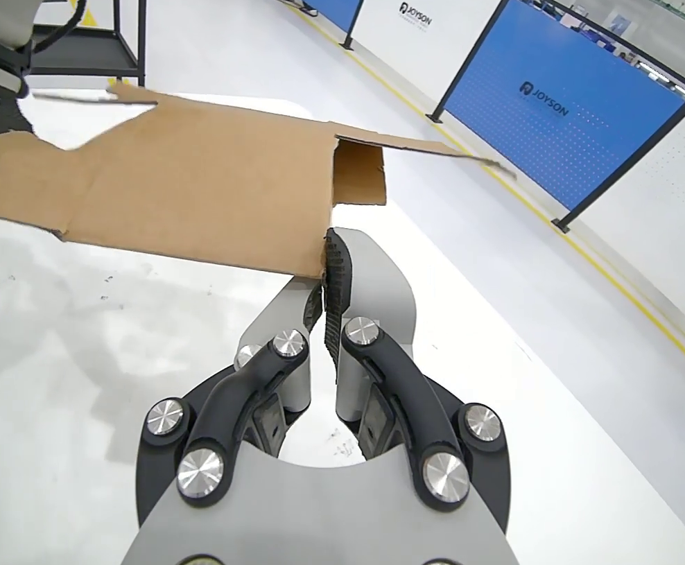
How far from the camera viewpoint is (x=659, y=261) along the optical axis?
6.574ft

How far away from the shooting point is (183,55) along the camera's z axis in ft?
6.386

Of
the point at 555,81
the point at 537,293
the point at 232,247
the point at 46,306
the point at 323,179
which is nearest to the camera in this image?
the point at 232,247

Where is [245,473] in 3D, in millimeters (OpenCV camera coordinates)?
(-19, 35, 63)

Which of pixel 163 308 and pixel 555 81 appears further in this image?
pixel 555 81

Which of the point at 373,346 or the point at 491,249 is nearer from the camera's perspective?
the point at 373,346

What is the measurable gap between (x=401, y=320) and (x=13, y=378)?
29.9 centimetres

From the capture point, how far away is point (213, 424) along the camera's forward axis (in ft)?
0.218

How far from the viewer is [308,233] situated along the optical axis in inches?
4.53

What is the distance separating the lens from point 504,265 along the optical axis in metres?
1.833

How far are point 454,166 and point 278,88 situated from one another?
1337 mm

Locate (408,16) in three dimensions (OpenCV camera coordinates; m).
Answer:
(0.564, -2.370, 2.724)

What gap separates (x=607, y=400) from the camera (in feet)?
5.029

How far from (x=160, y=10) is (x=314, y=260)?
3.283 metres

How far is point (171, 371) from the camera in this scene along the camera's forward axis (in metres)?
0.278

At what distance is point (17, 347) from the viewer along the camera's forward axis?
0.244 meters

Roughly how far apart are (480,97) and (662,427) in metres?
2.370

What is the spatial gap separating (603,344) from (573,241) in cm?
80.2

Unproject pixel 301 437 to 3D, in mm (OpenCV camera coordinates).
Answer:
(-39, 131, 288)

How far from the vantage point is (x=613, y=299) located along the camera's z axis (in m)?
2.032

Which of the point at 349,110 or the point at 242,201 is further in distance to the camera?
the point at 349,110

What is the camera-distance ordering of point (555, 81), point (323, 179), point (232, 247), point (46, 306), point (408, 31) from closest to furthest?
point (232, 247), point (323, 179), point (46, 306), point (555, 81), point (408, 31)

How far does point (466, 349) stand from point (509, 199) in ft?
7.355
